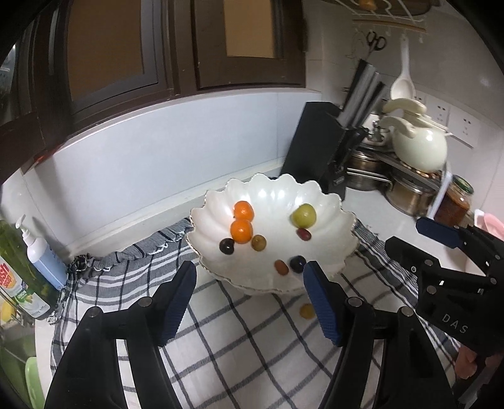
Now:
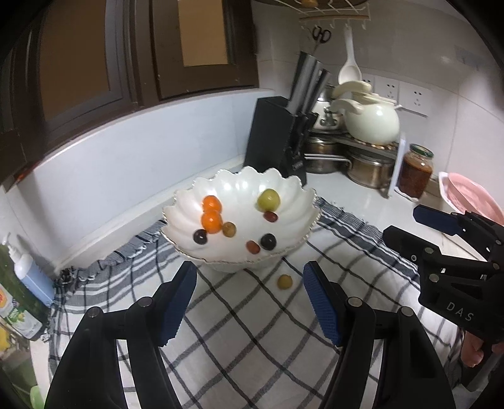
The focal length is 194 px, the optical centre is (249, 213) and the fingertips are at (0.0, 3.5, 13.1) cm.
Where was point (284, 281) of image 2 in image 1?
[307, 311]
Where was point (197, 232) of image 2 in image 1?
[224, 241]
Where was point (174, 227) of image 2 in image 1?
[201, 232]
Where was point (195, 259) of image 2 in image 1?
[217, 273]
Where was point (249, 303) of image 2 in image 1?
[267, 327]
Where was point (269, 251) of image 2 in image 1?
[297, 274]
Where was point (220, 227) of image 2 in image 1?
[250, 239]
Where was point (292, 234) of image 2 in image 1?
[324, 258]
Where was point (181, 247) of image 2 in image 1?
[205, 258]
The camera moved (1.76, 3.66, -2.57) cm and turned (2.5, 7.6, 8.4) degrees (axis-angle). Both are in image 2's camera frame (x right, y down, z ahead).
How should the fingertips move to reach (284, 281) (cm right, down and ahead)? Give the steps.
Same point in image 1: (307, 311)
Lens distortion: too large to triangulate
Estimated depth ≈ 26.4 cm
Right of the camera ≈ 5.0 cm
Down from the camera ≈ 9.7 cm
Offset = (right, down, depth) - fingertips = (5.0, 9.7, 26.4) - (0.0, 3.5, 13.1) = (5.0, 6.2, 13.3) cm
Between the fingers? no
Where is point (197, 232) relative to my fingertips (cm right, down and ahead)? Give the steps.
Same point in image 1: (224, 241)
Lens distortion: small
Without the rotation = (224, 241) rotated by (-2.5, -7.6, -8.4) degrees = (202, 256)
Parallax in y = 256 - 232 = 24 px
Pixels from centre = 256 - 213 = 43 px
Depth = (focal length * move down - pixels from centre * move ahead) / parallax = (194 * 3.66 - 43 * (-2.57)) / 24 = (710.04 - (-110.51)) / 24 = 820.55 / 24 = 34.2 cm
Right of the camera ≈ -9.5 cm
Down from the camera ≈ 3.4 cm
Offset = (right, down, depth) - fingertips = (-9.5, 3.4, 34.2) - (0.0, 3.5, 13.1) = (-9.5, -0.1, 21.1) cm
Between the fingers? no
